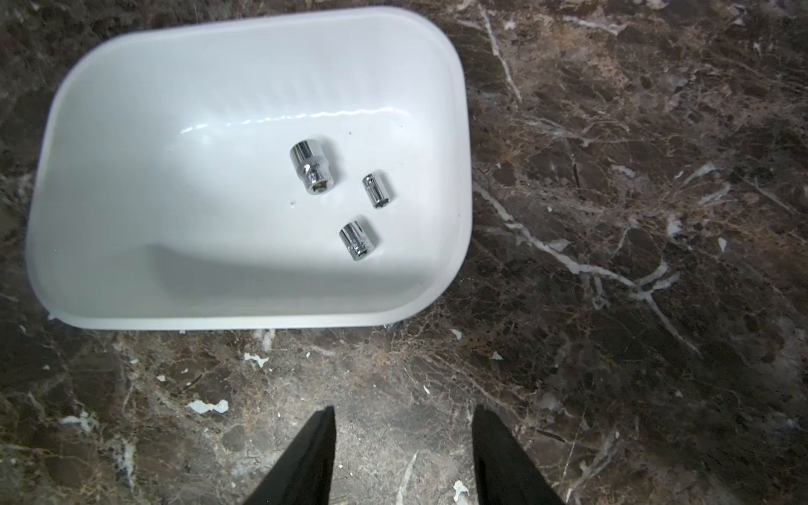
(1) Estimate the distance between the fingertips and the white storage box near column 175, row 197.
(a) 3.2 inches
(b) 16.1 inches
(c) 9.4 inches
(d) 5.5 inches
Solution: (c) 9.4 inches
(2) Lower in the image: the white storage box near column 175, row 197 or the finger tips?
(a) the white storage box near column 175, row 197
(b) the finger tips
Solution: (b) the finger tips
